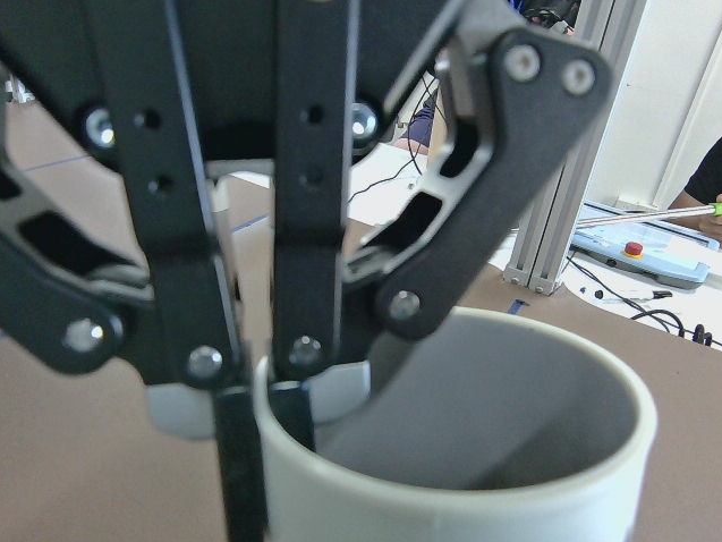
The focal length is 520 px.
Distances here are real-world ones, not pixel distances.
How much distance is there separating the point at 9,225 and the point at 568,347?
0.407 feet

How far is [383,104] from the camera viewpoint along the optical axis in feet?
0.27

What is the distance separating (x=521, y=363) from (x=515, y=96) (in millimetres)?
84

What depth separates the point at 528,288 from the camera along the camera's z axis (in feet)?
2.22

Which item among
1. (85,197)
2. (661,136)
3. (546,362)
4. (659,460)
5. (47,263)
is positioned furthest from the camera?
(661,136)

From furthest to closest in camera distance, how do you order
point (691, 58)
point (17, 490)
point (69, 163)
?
1. point (691, 58)
2. point (69, 163)
3. point (17, 490)

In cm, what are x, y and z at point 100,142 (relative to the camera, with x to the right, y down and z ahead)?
(-3.8, -1.9, 7.6)

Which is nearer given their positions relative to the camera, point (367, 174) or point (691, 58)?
point (367, 174)

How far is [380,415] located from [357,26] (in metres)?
0.11

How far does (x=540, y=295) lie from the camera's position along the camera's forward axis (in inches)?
26.42

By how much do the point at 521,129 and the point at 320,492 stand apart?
0.219ft

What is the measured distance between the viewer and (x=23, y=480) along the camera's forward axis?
1.262 feet

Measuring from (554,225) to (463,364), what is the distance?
519mm

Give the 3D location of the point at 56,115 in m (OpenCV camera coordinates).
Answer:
(-0.044, -0.023, 0.076)

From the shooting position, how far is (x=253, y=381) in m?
0.09

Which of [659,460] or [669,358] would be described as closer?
[659,460]

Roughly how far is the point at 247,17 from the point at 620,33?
555mm

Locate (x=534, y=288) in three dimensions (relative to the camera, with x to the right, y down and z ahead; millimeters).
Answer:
(223, 23, 673)

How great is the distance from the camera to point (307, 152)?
0.08 meters

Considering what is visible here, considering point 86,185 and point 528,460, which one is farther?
point 86,185

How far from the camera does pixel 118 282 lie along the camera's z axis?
0.298 ft

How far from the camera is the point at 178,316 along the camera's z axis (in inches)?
3.24

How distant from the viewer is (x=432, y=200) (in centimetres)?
10.0
